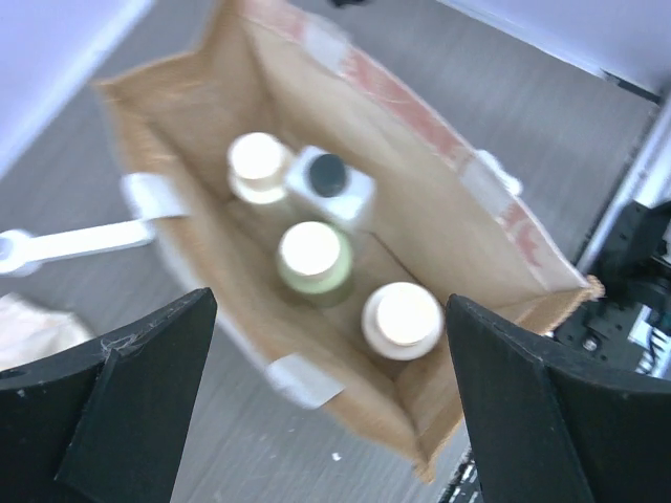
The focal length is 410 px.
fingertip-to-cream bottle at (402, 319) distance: 198 millimeters
